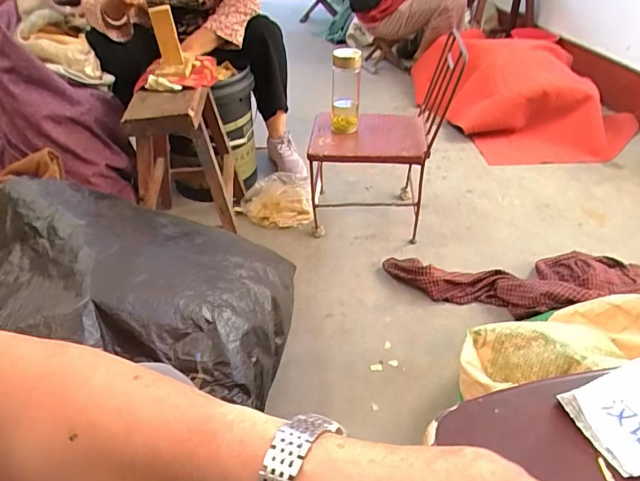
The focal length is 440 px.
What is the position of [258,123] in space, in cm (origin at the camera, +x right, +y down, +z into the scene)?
(-20.8, -39.7, 151.4)

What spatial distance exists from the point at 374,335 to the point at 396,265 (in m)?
0.22

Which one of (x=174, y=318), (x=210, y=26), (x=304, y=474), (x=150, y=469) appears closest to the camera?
(x=304, y=474)

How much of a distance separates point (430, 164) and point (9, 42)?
126.4cm

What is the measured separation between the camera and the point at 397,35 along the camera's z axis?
247.5 cm

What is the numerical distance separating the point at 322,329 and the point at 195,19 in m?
0.99

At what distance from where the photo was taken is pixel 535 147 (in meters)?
1.77

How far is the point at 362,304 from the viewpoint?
1062mm

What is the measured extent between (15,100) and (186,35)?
541mm

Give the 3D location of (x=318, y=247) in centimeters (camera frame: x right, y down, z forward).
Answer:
(-0.4, 1.9, 123.3)

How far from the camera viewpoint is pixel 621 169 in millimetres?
1619

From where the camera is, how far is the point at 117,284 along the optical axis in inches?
24.85

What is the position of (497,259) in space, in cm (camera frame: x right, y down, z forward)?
(49.7, 5.3, 124.3)

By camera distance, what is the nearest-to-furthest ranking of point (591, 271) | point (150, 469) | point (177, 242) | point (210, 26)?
1. point (150, 469)
2. point (177, 242)
3. point (591, 271)
4. point (210, 26)

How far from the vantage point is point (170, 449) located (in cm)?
22.1

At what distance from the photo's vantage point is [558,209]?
1392 millimetres

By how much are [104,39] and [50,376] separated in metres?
1.20

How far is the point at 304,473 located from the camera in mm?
199

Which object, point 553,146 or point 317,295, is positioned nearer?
point 317,295

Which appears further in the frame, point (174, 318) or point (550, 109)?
point (550, 109)

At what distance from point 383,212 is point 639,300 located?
0.68 m

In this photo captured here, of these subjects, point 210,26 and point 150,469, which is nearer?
point 150,469

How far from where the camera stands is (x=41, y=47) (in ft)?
3.63
